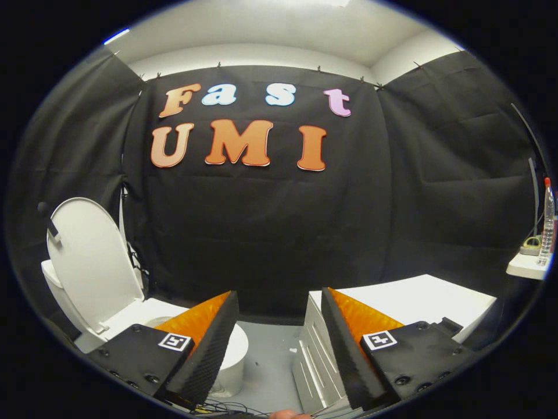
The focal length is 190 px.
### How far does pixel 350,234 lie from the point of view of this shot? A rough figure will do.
That's 111 cm.

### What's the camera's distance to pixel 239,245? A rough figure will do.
Close to 114 cm.

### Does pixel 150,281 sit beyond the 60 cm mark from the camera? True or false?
True.

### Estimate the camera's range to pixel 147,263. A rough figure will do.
123 cm, roughly.

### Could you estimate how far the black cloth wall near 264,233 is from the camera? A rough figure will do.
The black cloth wall near 264,233 sits about 113 cm away.

